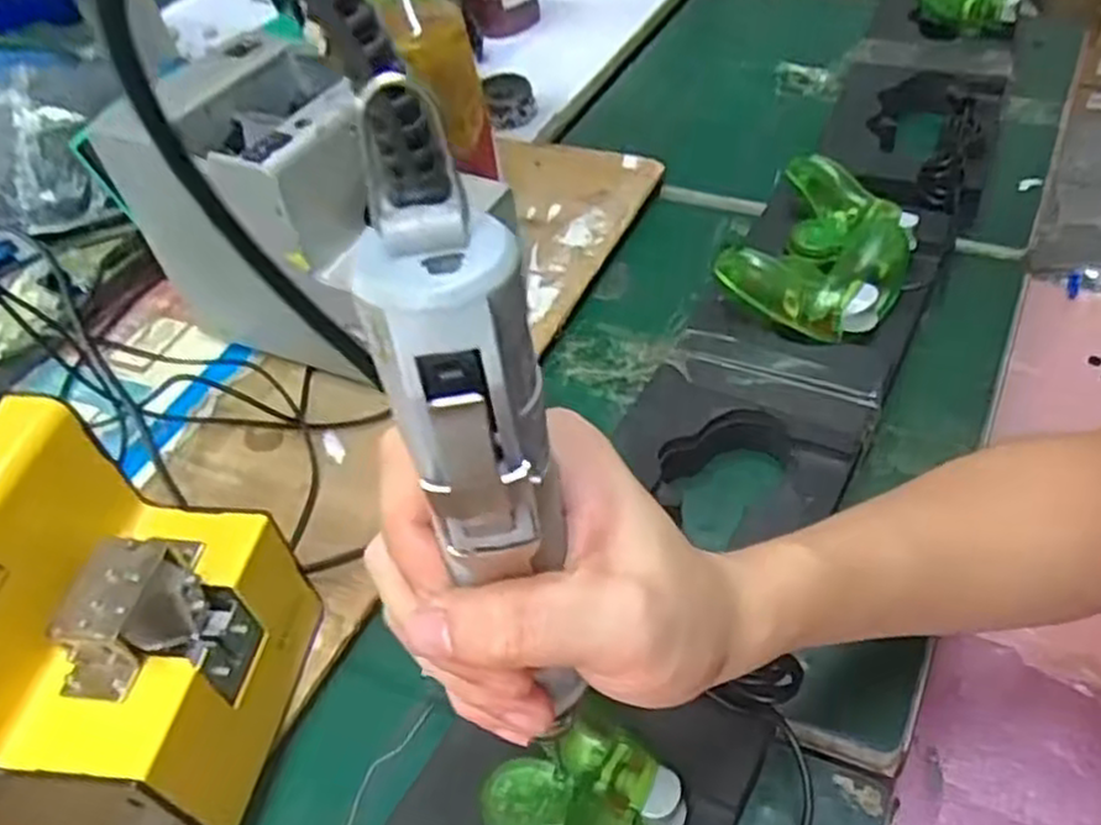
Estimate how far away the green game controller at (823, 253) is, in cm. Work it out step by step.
Edge pixels: (730, 246), (864, 336)
True span ≈ 10.2 cm
Apparent span = √((864 − 730)² + (336 − 246)²) = 161 px
Focal length ≈ 830 px
Distance from the camera = focal length × true span ÷ apparent span = 830 × 10.2 ÷ 161 = 52.6 cm
